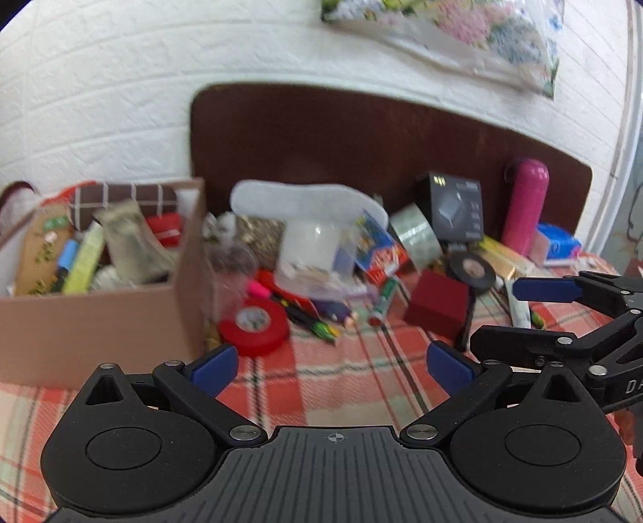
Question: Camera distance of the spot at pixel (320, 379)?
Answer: About 271 millimeters.

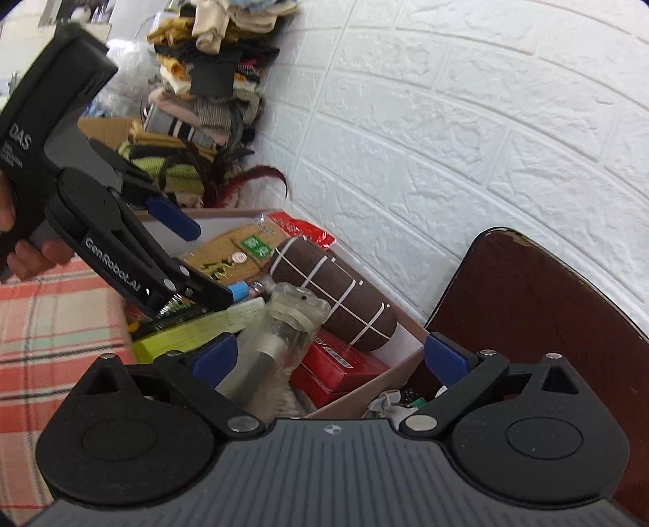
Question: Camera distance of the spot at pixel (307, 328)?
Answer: About 242 millimeters.

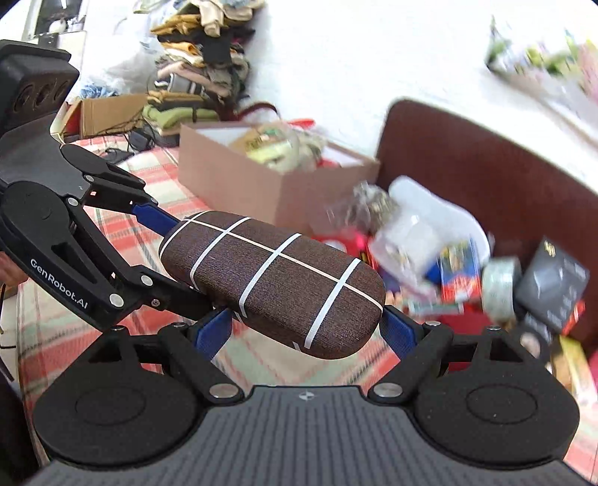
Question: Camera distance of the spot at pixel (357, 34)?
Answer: About 465 millimeters.

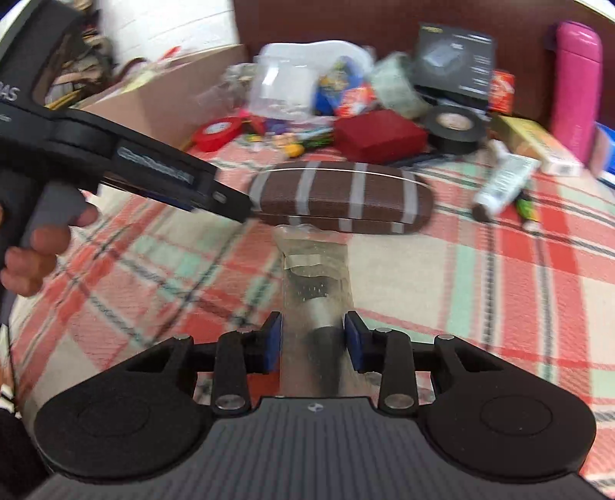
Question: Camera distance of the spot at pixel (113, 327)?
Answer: About 179 millimeters.

